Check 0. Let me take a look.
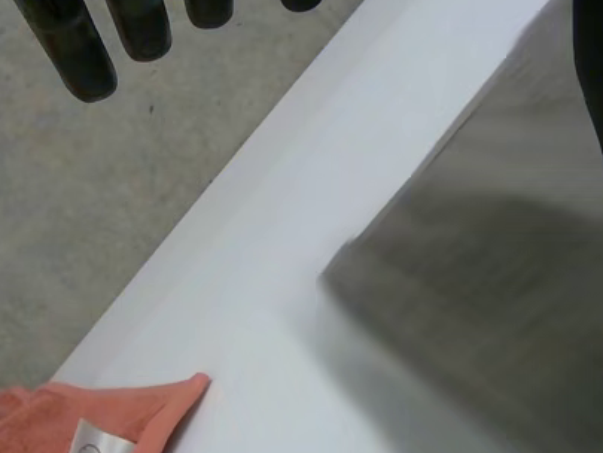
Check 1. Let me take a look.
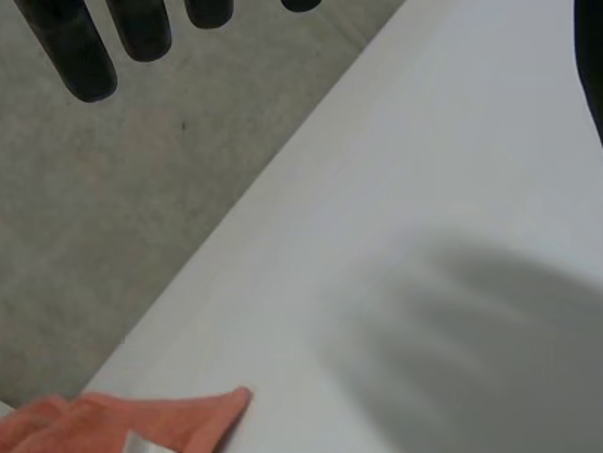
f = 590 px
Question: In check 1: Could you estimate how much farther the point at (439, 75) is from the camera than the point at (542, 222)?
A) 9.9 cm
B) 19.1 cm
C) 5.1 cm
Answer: B

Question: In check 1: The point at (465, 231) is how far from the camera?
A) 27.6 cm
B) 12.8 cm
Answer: A

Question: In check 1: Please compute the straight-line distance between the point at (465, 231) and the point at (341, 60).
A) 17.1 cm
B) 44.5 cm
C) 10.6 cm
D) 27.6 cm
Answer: B

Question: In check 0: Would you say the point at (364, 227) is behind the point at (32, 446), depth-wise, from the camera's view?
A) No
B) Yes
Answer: A

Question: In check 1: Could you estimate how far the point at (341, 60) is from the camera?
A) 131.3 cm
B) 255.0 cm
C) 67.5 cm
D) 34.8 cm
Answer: C

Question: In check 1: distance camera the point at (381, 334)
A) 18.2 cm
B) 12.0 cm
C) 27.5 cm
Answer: C

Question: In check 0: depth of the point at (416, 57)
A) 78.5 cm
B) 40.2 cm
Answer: B

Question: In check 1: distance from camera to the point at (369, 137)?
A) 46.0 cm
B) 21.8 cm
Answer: A

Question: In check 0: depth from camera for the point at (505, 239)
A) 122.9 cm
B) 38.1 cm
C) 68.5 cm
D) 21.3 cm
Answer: D

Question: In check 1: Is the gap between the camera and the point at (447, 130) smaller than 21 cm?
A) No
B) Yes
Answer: A

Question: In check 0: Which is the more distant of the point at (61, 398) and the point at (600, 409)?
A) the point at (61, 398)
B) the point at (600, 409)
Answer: A

